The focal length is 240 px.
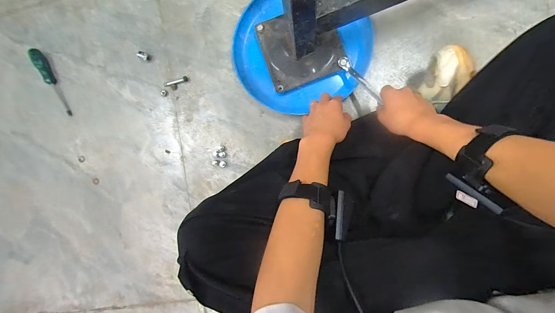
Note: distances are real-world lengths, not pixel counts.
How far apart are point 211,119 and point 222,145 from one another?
0.071 m

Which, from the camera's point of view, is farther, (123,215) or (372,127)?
(123,215)

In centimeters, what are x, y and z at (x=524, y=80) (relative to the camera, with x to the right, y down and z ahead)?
(29.6, -9.0, 28.7)

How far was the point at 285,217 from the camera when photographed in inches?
11.63

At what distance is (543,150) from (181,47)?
64.7 centimetres

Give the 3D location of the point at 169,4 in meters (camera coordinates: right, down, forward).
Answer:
(-0.265, -0.373, 0.591)

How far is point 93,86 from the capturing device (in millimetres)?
614

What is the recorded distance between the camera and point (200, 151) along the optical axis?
57.0 cm

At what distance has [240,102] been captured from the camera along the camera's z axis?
560 mm

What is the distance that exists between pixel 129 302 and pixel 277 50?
2.297 feet

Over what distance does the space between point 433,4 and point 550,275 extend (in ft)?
1.662

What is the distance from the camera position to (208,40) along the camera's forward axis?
57.1 centimetres

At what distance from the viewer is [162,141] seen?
582 mm

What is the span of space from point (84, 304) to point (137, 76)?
601 mm

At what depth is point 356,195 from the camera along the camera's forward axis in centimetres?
38.3

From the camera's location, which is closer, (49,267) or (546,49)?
(546,49)

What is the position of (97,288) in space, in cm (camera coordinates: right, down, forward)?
(-45.8, 33.6, 61.0)

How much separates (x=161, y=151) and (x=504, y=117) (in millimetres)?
635

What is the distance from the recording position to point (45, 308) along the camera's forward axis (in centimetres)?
64.8

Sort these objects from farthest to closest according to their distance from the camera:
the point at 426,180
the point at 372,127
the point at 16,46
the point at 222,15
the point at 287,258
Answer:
the point at 16,46
the point at 222,15
the point at 372,127
the point at 426,180
the point at 287,258

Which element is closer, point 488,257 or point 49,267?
point 488,257

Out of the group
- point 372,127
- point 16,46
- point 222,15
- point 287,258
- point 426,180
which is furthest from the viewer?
point 16,46

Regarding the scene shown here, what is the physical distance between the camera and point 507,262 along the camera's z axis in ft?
0.976
